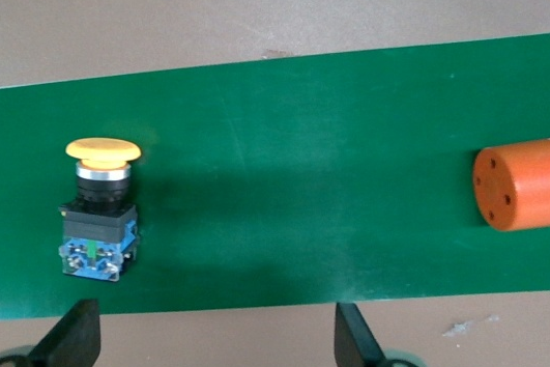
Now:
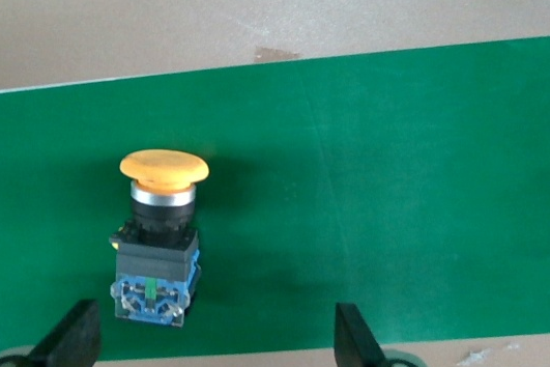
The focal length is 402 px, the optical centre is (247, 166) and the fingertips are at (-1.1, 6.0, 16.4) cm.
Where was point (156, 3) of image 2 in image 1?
[178, 12]
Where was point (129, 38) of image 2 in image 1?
[154, 41]
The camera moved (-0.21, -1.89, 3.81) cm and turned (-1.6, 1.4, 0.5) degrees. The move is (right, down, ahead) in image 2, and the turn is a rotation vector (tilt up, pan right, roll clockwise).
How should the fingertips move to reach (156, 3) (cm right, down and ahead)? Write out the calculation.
Match in image 1: (178, 12)
Lens distortion: small, but the shift is too small to rely on once the turn is undone
Depth by eye ≈ 24.9 cm
Right of the camera = (x - centre x) * depth / focal length = (156 - 247) * 24.9 / 402 = -5.6 cm
Down from the camera = (y - centre y) * depth / focal length = (3 - 166) * 24.9 / 402 = -10.1 cm
Offset = (right, down, depth) - fingertips = (-5.6, -10.1, 24.9) - (-1.1, 6.0, 16.4) = (-4.5, -16.1, 8.5) cm
If I closed now, would that point be between the fingertips? no
